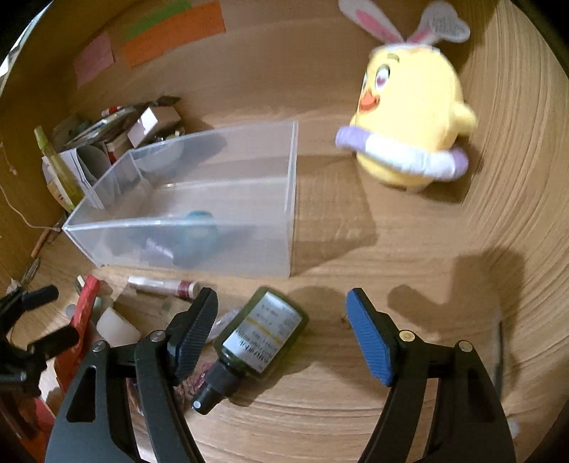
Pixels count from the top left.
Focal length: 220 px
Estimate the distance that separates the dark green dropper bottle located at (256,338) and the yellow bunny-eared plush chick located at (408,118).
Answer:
21.8 centimetres.
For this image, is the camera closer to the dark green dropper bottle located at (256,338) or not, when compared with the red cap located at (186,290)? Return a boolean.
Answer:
True
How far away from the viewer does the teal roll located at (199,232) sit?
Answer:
14.3 centimetres.
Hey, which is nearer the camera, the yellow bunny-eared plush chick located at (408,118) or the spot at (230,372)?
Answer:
The spot at (230,372).
